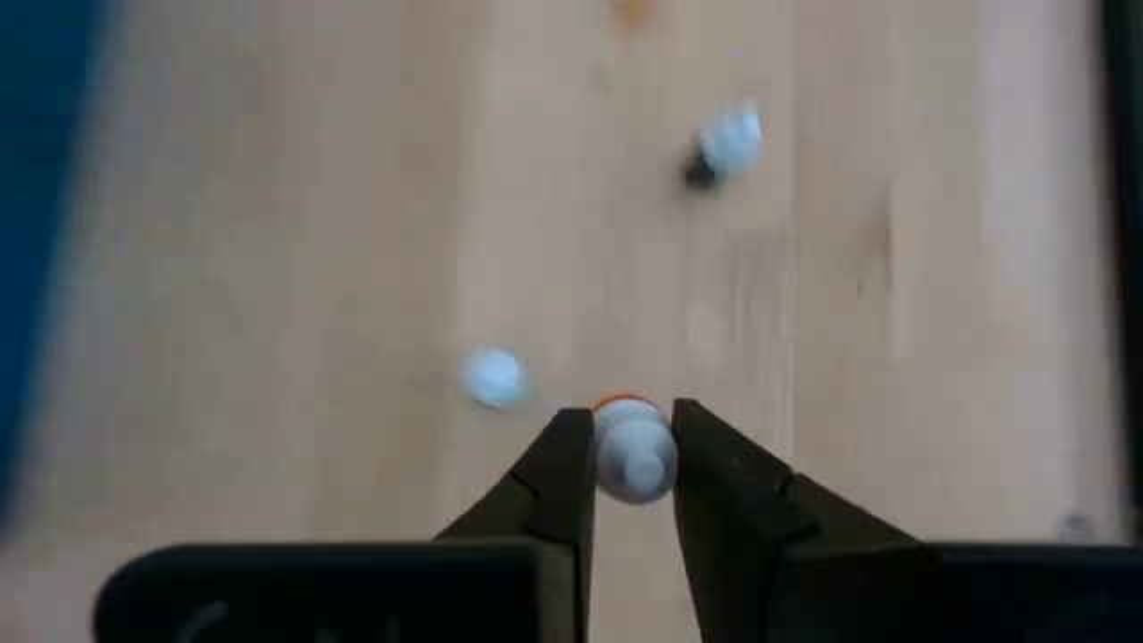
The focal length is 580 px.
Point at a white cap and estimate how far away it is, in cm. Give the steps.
Location: (629, 445)
Opposite edges: (634, 397), (638, 504)
Span in the image = √((638 − 634)² + (504 − 397)²) = 107 px
Real span ≈ 1.8 cm
Depth = focal length × real span ÷ span in the image = 580 × 1.8 ÷ 107 = 9.8 cm
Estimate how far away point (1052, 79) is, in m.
0.260
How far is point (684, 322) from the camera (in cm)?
22.3
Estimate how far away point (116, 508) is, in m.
0.189
